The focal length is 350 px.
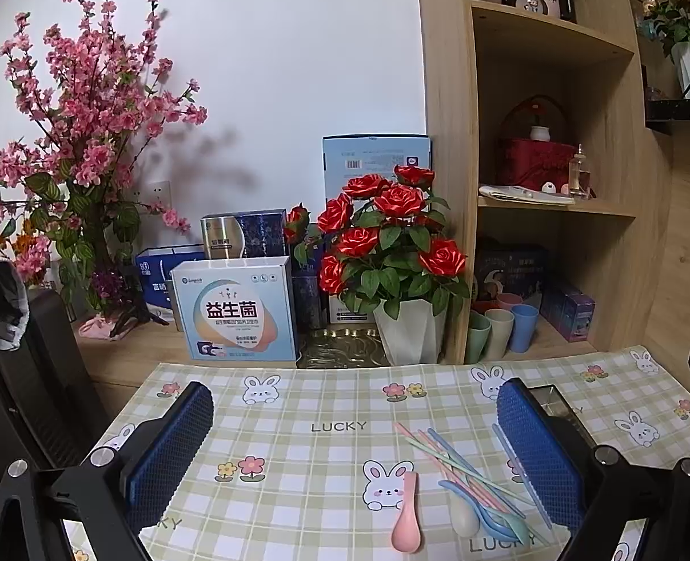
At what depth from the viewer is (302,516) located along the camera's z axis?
38.2 cm

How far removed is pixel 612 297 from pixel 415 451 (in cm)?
61.1

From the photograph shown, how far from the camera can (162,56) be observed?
2.654 ft

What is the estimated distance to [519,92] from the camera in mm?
788

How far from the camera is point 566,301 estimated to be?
80.0cm

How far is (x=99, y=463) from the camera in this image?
0.062 metres

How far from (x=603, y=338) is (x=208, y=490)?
90.8cm

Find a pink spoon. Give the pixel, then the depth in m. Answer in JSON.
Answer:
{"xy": [407, 516], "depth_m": 0.375}

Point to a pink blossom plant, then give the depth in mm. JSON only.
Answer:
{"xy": [75, 159], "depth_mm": 682}

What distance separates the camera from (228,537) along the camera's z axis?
0.341 m

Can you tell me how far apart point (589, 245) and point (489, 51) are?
0.565 meters

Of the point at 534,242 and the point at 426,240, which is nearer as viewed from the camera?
the point at 426,240

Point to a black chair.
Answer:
(12, 359)

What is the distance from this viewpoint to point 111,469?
0.203 ft

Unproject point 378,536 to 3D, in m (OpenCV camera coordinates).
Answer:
(0.040, 0.315, 0.349)

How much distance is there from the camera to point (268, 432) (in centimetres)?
54.1

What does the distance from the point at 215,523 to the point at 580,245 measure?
1.018 m

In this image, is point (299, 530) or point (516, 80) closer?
point (299, 530)

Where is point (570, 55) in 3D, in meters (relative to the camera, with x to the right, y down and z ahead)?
(0.532, -0.538, 0.579)

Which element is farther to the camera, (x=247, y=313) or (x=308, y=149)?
(x=308, y=149)
